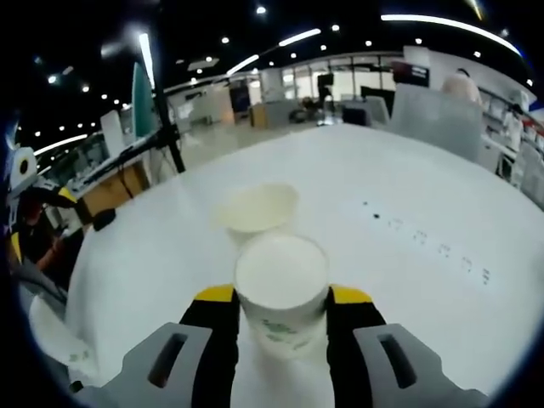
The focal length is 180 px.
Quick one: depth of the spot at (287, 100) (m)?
Around 4.28 metres
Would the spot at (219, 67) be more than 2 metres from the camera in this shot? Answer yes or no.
Yes
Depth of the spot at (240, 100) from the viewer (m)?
Around 4.77 metres
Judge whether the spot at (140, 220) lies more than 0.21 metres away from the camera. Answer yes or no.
Yes
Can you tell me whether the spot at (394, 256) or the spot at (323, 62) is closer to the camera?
The spot at (394, 256)
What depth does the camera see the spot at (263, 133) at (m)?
Around 4.27 metres
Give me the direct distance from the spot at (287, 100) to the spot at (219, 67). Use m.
Around 2.50 metres
